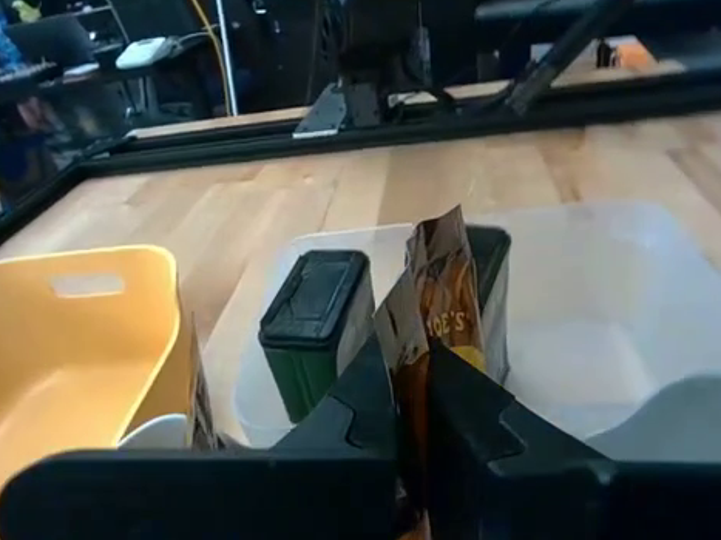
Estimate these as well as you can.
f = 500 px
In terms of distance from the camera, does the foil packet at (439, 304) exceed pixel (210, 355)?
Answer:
no
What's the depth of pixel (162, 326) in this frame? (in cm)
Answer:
27.3 centimetres
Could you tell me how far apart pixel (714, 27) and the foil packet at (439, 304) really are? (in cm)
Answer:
79.3 centimetres
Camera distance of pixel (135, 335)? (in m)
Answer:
0.282 metres
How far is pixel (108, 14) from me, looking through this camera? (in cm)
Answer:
277.7 centimetres
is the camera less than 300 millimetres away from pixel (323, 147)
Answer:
no
